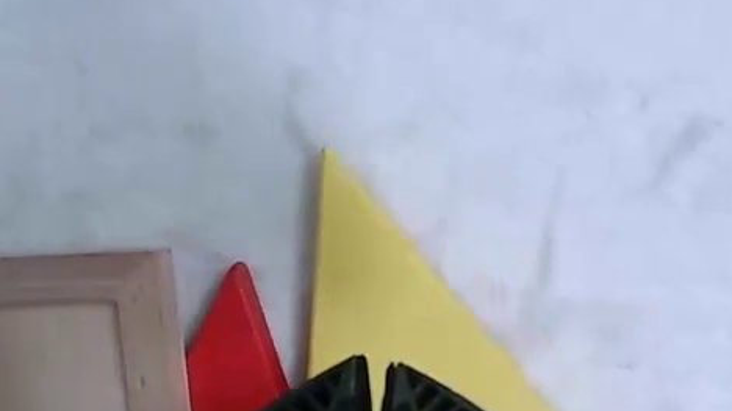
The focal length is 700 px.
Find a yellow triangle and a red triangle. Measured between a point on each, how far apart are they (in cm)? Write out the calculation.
Yellow triangle: pixel (383, 308), depth ~ 15.4 cm
Red triangle: pixel (233, 366), depth ~ 15.8 cm
Offset in the image plane ~ 3.6 cm
Depth offset = 15.8 - 15.4 = 0.4 cm
Straight-line distance = sqrt(offset in the image plane**2 + depth offset**2) = sqrt(3.6**2 + 0.4**2) = 3.6 cm
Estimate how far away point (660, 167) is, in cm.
15.5
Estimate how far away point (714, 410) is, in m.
0.161
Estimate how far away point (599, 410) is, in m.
0.163
